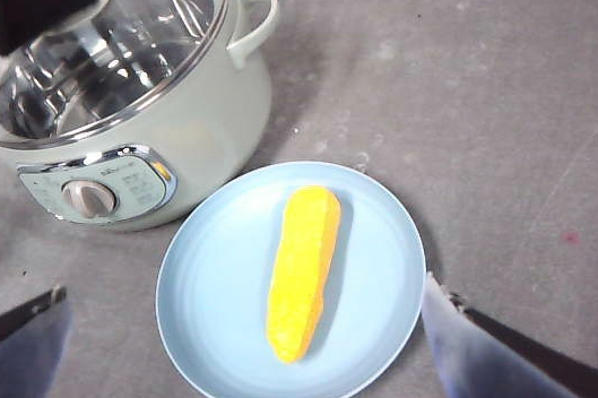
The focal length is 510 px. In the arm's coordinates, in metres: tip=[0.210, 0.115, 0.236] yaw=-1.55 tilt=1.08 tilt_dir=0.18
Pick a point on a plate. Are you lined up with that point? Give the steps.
Plate: at (209, 329)
Where the gripper would land if lowered straight down: below the image
Offset right in the image ≈ -0.096 m
Offset up in the image ≈ 0.103 m
Image right, in the arm's axes = (cos(yaw), sin(yaw)) = (cos(-1.55), sin(-1.55)) = (0.021, -1.000)
Image up, in the arm's axes = (-sin(yaw), cos(yaw)) = (1.000, 0.021)
Move = offset right × image right + offset up × image up = -0.096 × (0.021, -1.000) + 0.103 × (1.000, 0.021) = (0.101, 0.098) m
Target = tip + move = (0.210, 0.115) + (0.101, 0.098) = (0.311, 0.213) m
Distance to move = √(0.101² + 0.098²) = 0.141 m
Lined up (within 0.02 m)? 0.141 ≥ 0.02, so no
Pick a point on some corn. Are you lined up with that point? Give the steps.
Corn: at (303, 271)
Where the gripper would land if lowered straight down: below the image
Offset right in the image ≈ -0.016 m
Offset up in the image ≈ 0.119 m
Image right, in the arm's axes = (cos(yaw), sin(yaw)) = (cos(-1.55), sin(-1.55)) = (0.021, -1.000)
Image up, in the arm's axes = (-sin(yaw), cos(yaw)) = (1.000, 0.021)
Move = offset right × image right + offset up × image up = -0.016 × (0.021, -1.000) + 0.119 × (1.000, 0.021) = (0.119, 0.018) m
Target = tip + move = (0.210, 0.115) + (0.119, 0.018) = (0.329, 0.133) m
Distance to move = √(0.119² + 0.018²) = 0.120 m
Lined up (within 0.02 m)? 0.120 ≥ 0.02, so no
